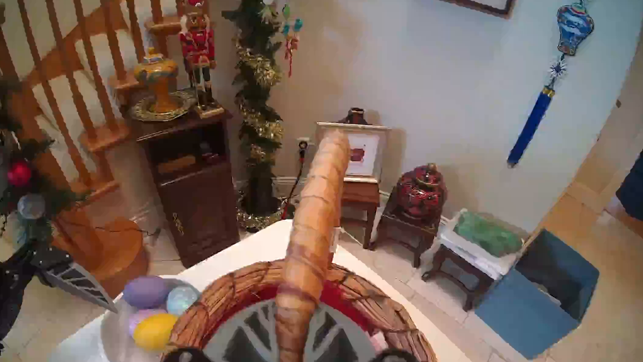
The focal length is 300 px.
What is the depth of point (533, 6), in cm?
78.0
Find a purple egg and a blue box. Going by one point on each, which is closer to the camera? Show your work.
Purple egg: at (147, 291), depth ~ 34.6 cm
Blue box: at (520, 312), depth ~ 105.6 cm
Depths: 34.6 < 105.6
Answer: purple egg
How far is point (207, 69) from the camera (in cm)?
93.1
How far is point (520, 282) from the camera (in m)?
1.009
